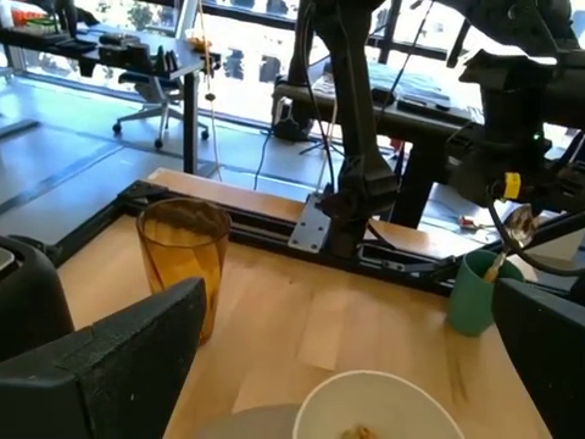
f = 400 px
The depth of pixel (285, 112) is 41.2 in.
Of pixel (148, 151) and pixel (346, 268), the shallower in depth is pixel (346, 268).
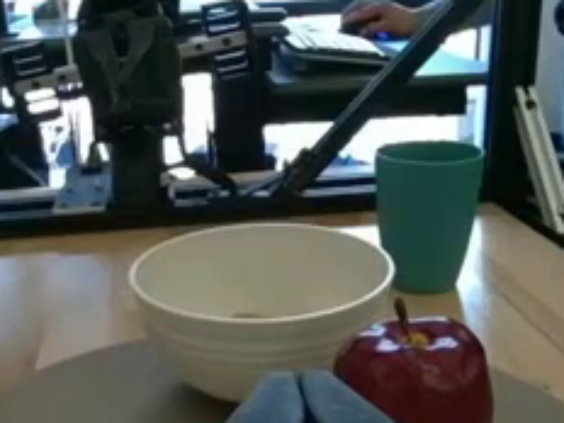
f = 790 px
The depth of pixel (356, 205) is 31.9 in.
Of pixel (273, 25) and pixel (326, 176), the shallower in depth is pixel (326, 176).
